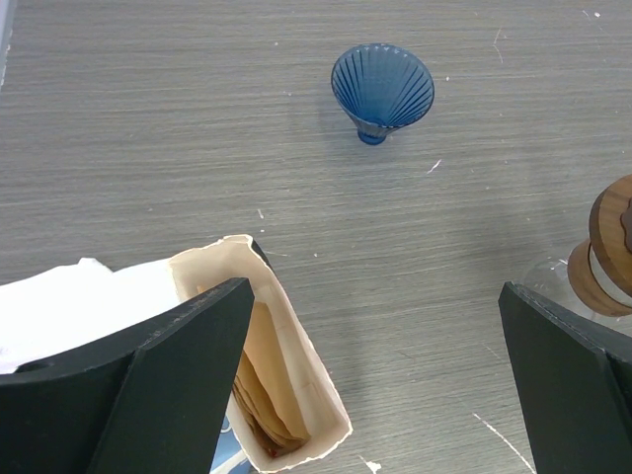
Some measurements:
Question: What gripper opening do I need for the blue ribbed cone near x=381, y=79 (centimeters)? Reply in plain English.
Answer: A gripper closing on the blue ribbed cone near x=381, y=79 needs an opening of about 8.6 cm.

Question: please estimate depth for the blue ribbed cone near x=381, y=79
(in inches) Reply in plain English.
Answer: The estimated depth of the blue ribbed cone near x=381, y=79 from the camera is 16.4 in.

